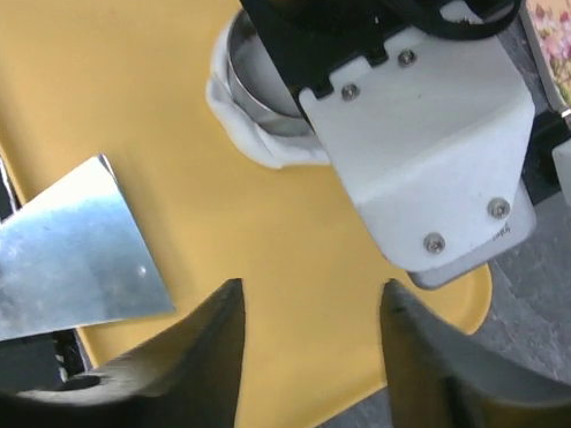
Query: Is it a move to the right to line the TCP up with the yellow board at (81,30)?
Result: no
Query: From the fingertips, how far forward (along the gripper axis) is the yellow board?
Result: Roughly 161 mm.
